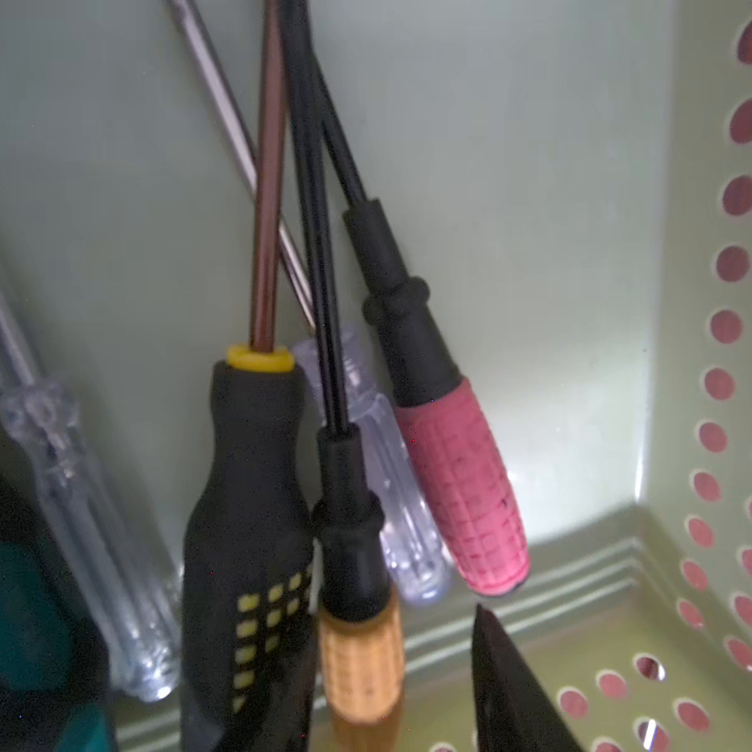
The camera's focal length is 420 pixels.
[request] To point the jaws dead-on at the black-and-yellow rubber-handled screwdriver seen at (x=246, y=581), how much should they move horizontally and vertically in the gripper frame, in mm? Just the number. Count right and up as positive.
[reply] -31, +18
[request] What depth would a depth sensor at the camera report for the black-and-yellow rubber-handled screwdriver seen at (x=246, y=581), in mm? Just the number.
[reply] 83
